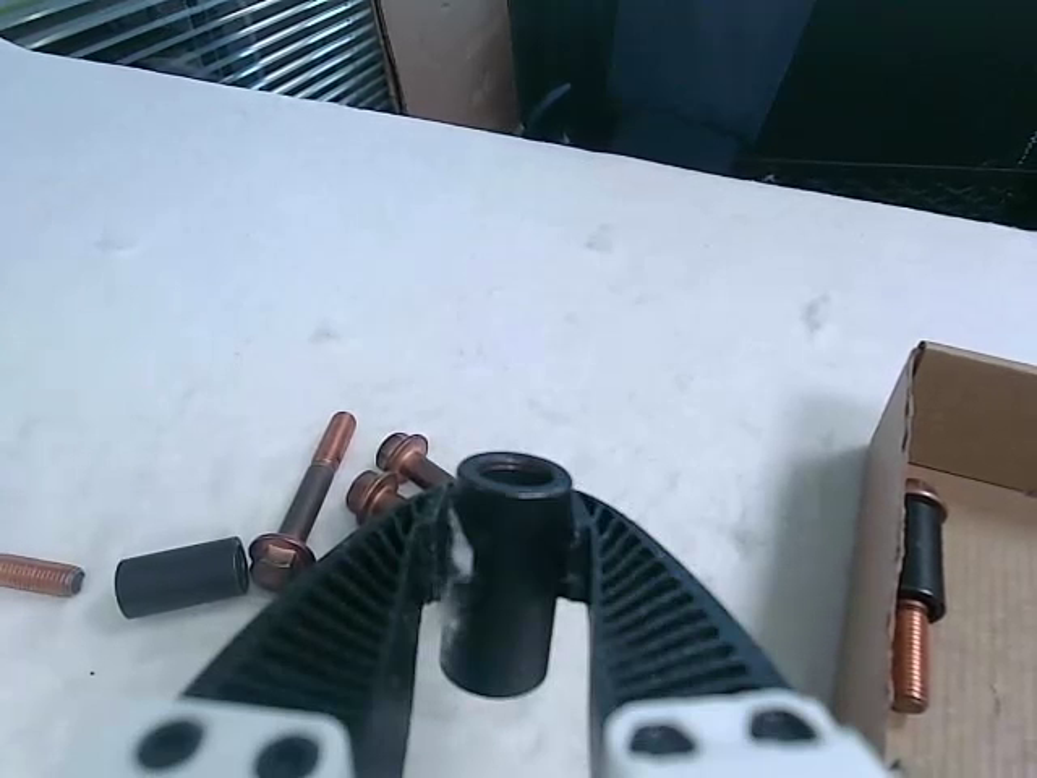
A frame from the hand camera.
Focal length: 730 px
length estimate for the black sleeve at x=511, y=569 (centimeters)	4
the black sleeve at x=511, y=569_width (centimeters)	2
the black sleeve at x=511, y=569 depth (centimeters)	13
